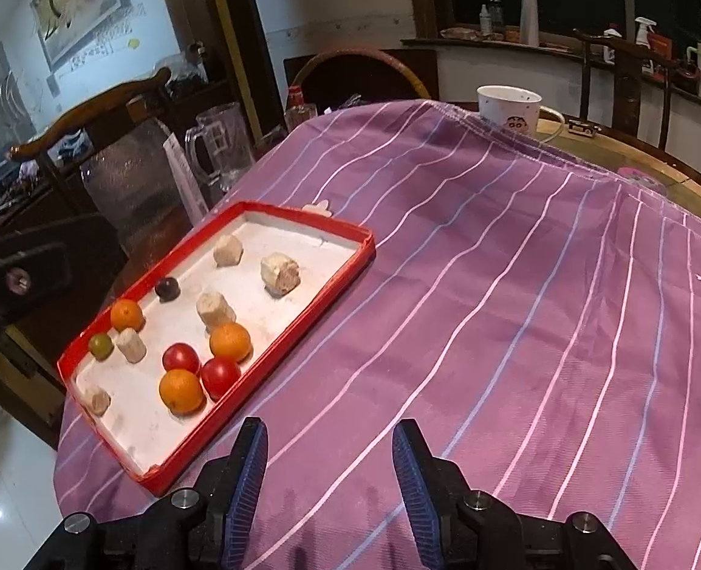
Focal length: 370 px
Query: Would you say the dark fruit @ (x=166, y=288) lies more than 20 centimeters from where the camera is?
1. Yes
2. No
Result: 1
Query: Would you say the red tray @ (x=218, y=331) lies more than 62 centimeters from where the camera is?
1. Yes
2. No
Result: 2
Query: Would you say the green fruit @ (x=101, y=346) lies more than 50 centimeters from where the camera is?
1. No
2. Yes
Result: 1
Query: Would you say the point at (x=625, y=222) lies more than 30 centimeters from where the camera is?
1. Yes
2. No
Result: 1
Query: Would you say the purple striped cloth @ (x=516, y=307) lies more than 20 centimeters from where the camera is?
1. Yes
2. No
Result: 1
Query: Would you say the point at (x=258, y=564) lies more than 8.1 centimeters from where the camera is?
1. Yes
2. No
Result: 1
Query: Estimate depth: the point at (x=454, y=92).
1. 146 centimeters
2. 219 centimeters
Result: 1
